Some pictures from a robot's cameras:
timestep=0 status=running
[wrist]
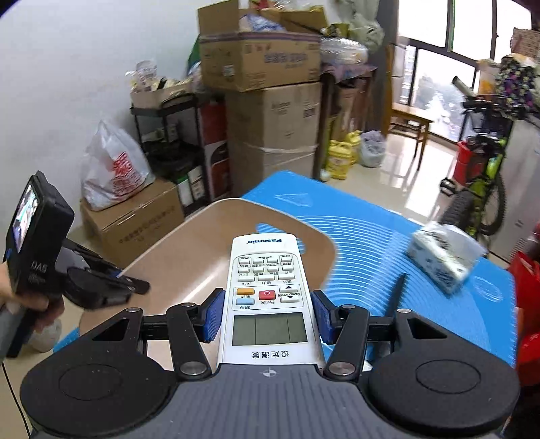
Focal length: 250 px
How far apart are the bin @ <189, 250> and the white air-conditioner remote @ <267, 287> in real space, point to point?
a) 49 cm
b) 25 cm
b) 25 cm
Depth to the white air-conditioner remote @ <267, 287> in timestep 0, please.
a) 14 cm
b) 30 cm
a) 14 cm
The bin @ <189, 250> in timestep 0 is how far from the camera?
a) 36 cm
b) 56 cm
a) 36 cm
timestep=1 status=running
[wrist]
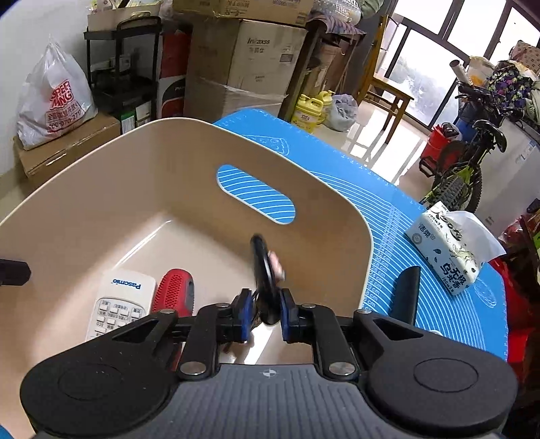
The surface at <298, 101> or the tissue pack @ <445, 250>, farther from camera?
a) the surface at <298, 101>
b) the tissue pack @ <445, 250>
a) the surface at <298, 101>
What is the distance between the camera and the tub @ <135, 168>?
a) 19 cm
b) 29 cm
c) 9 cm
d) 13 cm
a) 19 cm
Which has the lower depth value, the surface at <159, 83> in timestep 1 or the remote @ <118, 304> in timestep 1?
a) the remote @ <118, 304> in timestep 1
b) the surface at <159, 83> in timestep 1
a) the remote @ <118, 304> in timestep 1
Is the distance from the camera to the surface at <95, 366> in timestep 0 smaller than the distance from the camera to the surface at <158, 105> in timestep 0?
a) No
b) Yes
b) Yes
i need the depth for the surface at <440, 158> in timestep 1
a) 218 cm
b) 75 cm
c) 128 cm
c) 128 cm
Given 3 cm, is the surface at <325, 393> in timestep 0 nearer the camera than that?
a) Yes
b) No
b) No
